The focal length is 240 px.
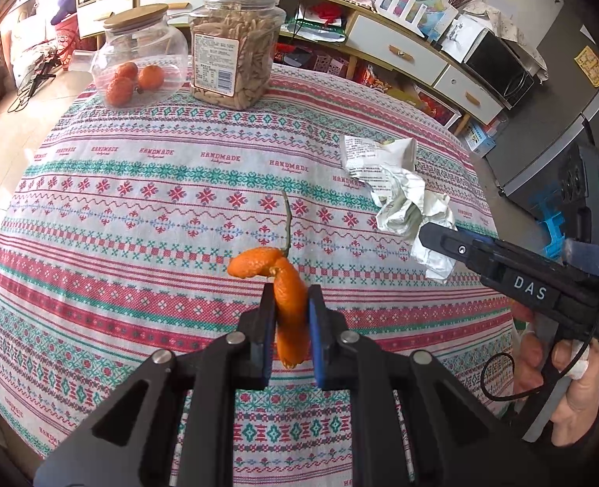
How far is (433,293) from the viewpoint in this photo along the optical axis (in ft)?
0.767

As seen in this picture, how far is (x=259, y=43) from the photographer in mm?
184

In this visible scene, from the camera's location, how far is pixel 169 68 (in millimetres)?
222

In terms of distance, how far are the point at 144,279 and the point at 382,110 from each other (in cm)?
41.2

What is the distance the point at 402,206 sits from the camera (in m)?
0.167

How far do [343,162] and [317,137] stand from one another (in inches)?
1.91

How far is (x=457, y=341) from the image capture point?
0.219 metres

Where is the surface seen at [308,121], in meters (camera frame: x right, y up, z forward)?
(0.012, 0.153, 0.274)

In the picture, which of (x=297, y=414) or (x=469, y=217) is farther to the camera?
(x=469, y=217)

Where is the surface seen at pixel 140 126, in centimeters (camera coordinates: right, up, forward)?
(-18.4, 13.4, 20.8)

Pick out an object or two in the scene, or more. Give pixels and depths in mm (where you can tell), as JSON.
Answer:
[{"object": "round glass jar", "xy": [138, 60]}, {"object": "taller plastic jar", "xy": [235, 52], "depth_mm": 179}, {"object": "thin dark stem", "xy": [288, 228]}, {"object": "patterned tablecloth", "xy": [145, 204], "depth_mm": 180}]

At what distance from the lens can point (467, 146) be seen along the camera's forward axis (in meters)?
1.153

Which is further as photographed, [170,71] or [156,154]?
[170,71]

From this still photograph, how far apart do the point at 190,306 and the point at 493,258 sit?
20.0cm

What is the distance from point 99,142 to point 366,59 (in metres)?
1.052

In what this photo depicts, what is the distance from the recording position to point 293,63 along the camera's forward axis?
748mm

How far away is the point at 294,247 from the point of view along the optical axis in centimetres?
20.4

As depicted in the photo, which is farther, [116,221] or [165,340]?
[116,221]
